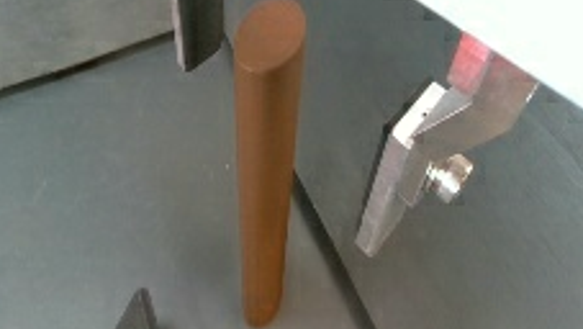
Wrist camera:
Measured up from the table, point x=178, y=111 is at 0 centimeters.
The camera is 23 centimeters above the table.
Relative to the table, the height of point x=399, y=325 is 2 centimeters.
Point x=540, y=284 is 7 centimeters above the table.
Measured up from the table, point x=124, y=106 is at 0 centimeters.
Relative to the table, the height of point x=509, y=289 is 6 centimeters.
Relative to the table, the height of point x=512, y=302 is 6 centimeters.
